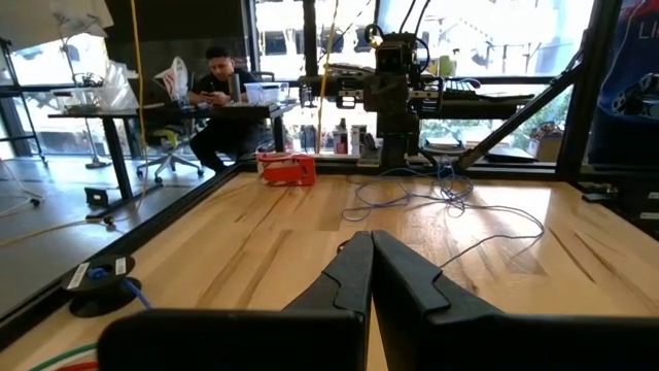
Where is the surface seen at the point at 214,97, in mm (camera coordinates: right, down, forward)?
(-879, -686, 2481)

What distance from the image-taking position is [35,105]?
3.857 metres

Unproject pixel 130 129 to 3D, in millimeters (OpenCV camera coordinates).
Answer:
(-2111, -626, 3454)

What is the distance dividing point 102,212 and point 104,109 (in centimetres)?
96.6

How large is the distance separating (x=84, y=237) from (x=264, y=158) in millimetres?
2506

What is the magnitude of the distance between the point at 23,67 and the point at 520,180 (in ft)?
15.687

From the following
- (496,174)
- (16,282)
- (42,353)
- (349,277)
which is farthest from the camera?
(16,282)

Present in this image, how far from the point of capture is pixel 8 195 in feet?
10.863

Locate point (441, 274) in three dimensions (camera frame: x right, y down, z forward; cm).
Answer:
(2.3, 1.8, 7.0)

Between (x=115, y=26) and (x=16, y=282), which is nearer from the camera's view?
(x=16, y=282)

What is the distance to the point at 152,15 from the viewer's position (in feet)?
9.308

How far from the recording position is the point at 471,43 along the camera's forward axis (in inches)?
126.57

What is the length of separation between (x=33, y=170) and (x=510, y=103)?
16.777ft

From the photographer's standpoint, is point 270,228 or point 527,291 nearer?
point 527,291

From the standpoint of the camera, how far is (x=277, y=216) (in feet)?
1.891

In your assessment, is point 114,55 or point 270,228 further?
point 114,55

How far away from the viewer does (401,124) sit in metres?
0.714

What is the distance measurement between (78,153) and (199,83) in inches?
105.41

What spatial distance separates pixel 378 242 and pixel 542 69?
387.9cm

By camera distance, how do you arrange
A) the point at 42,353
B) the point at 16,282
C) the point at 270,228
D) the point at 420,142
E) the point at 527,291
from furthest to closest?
the point at 16,282, the point at 420,142, the point at 270,228, the point at 527,291, the point at 42,353

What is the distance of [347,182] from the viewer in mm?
739

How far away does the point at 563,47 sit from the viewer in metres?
3.099

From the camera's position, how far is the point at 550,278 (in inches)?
15.51
